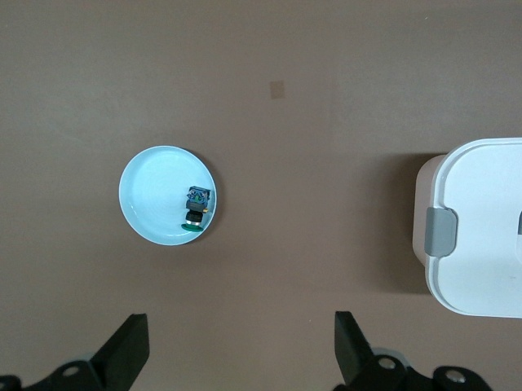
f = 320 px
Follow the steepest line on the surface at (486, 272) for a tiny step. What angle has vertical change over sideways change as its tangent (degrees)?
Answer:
2°
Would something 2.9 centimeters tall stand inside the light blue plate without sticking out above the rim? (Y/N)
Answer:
N
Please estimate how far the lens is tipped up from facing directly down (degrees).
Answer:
10°
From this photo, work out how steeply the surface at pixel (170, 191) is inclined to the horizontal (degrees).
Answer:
1°
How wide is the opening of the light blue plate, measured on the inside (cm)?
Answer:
17.5 centimeters
